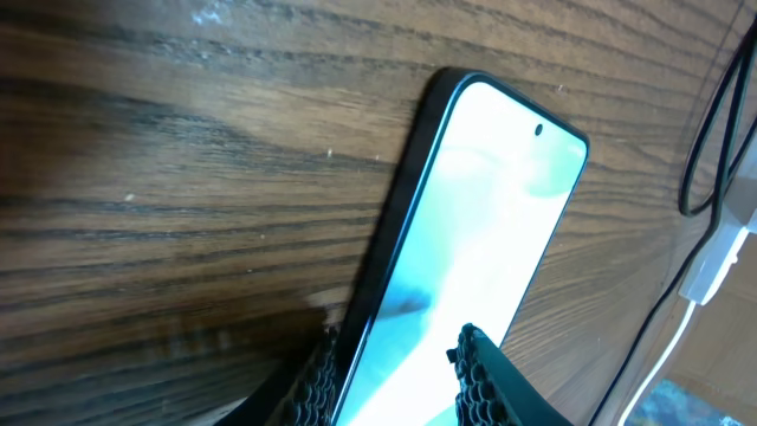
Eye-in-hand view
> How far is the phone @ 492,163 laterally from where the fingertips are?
3.0 centimetres to the right.
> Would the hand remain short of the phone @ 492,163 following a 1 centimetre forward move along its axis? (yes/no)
Yes.
